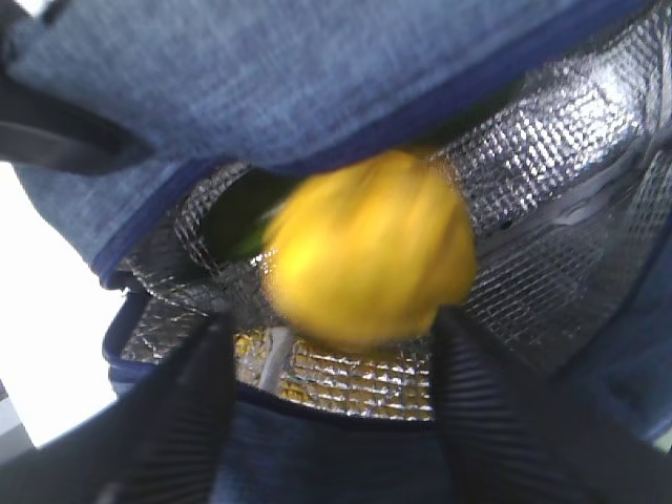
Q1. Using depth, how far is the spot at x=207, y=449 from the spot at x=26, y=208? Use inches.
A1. 10.3 in

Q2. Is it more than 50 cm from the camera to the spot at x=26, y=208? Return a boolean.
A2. False

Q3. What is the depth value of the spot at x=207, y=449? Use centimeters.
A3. 9.5 cm

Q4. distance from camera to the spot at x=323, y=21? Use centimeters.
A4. 9.0 cm

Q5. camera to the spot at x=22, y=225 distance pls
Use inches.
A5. 11.6 in

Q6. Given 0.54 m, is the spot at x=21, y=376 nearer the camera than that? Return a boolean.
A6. True

